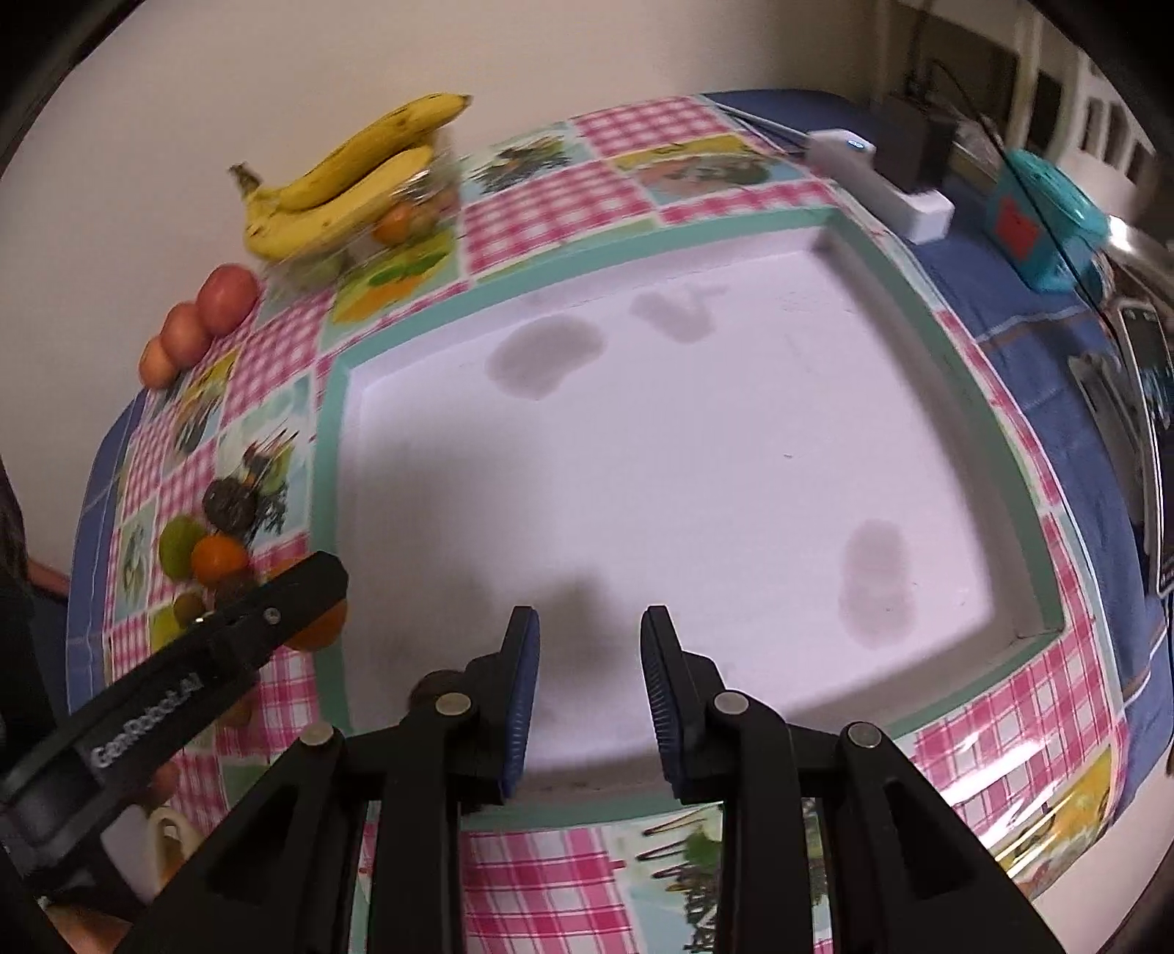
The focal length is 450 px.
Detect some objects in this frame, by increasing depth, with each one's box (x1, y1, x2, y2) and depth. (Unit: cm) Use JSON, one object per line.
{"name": "white tray", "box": [321, 227, 1048, 804], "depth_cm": 17.2}
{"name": "orange fruit", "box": [191, 533, 249, 588], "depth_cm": 19.3}
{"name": "dark brown round fruit", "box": [203, 477, 258, 536], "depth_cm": 21.1}
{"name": "yellow banana", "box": [230, 145, 434, 261], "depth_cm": 23.9}
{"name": "clear plastic container", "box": [266, 129, 460, 292], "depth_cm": 27.1}
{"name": "orange fruit", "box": [371, 201, 413, 247], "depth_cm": 27.8}

